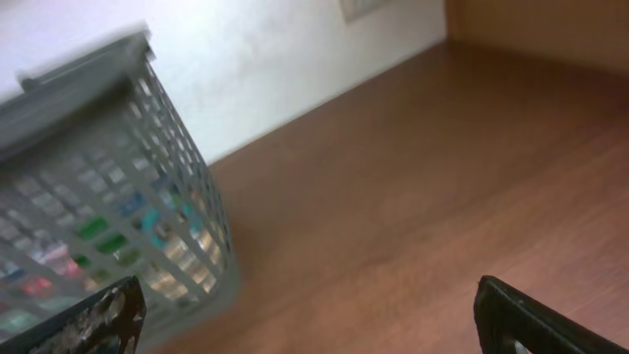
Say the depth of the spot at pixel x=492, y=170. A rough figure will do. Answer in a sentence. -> Measured from the camera, the spot at pixel x=492, y=170 is 0.40 metres away.
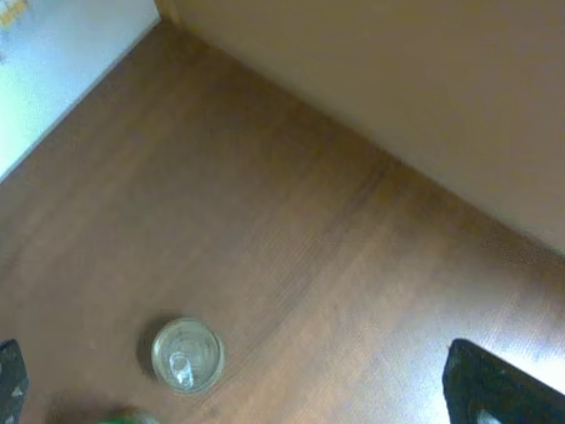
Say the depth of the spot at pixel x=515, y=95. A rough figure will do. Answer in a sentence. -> Measured from the camera, the spot at pixel x=515, y=95 is 0.36 metres away.
